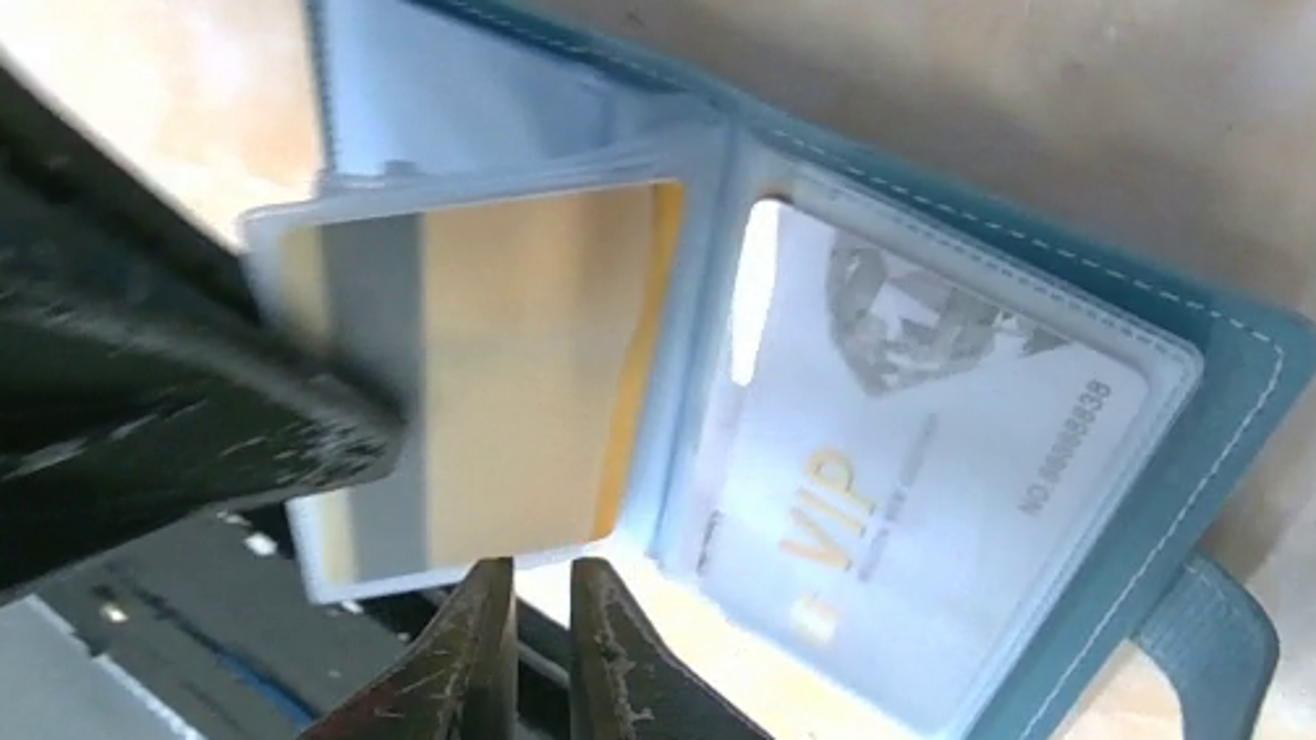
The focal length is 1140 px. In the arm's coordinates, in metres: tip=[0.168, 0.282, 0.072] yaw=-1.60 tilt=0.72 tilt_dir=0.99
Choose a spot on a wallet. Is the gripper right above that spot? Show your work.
Wallet: pixel (762, 367)
Spot straight below the gripper: (717, 436)
Gap right in the image ≈ 0.007 m
Gap up in the image ≈ 0.015 m
Image right, in the arm's axes = (cos(yaw), sin(yaw)) = (cos(-1.60), sin(-1.60)) = (-0.029, -1.000)
Image up, in the arm's axes = (-sin(yaw), cos(yaw)) = (1.000, -0.029)
Move = gap right * image right + gap up * image up = 0.007 * (-0.029, -1.000) + 0.015 * (1.000, -0.029) = (0.015, -0.007) m
New position = tip + move = (0.168, 0.282) + (0.015, -0.007) = (0.183, 0.275) m
Distance to move = sqrt(0.015^2 + (-0.007)^2) = 0.017 m
Lined up (within 0.02 m)? 0.017 < 0.02, so yes
